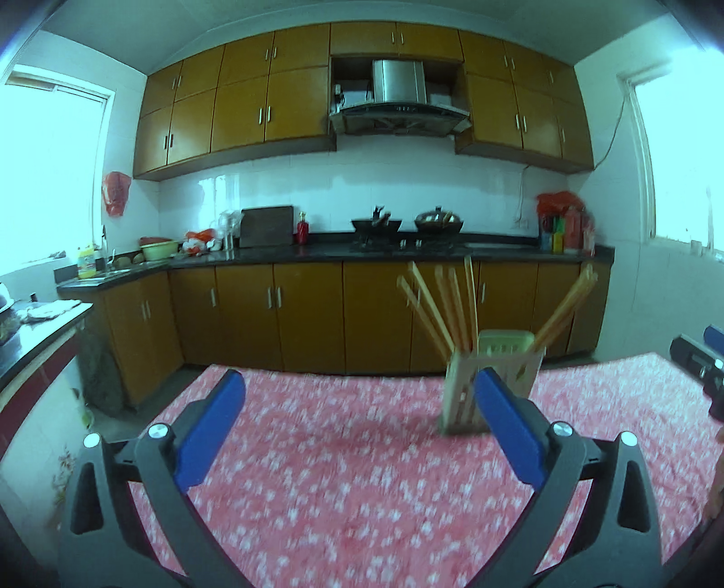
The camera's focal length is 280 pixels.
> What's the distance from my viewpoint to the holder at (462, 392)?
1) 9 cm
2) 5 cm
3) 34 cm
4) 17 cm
3
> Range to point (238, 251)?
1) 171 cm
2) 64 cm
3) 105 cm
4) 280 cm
1
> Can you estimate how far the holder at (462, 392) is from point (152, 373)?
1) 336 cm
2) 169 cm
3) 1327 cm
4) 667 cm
2
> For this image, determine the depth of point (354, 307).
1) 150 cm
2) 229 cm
1
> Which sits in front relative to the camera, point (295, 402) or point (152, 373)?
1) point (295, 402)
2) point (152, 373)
1
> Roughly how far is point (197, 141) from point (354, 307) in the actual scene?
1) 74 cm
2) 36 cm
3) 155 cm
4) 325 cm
3
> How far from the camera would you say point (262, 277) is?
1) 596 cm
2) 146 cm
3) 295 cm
2
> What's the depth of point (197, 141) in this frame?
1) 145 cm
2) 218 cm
1
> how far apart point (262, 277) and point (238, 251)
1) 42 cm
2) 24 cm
1
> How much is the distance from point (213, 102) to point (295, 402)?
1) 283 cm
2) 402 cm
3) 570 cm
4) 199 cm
4
